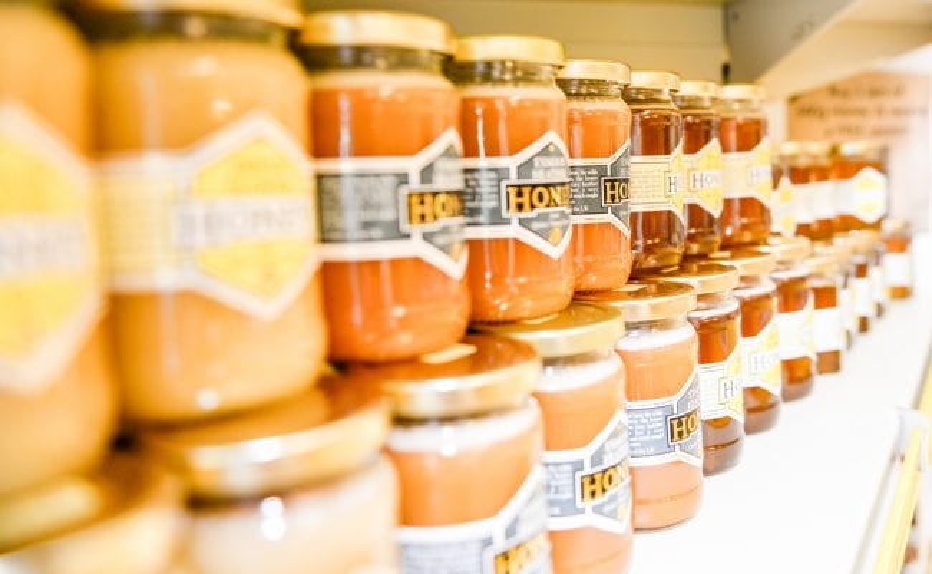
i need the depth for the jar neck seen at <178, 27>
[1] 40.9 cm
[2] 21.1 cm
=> [1]
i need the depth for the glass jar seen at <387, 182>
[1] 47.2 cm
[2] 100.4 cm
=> [1]
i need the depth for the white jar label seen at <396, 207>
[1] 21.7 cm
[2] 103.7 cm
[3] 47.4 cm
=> [3]
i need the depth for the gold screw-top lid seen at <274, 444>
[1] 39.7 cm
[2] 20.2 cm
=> [1]
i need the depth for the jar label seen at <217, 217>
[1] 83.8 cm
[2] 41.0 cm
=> [2]
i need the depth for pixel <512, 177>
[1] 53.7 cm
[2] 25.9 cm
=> [1]
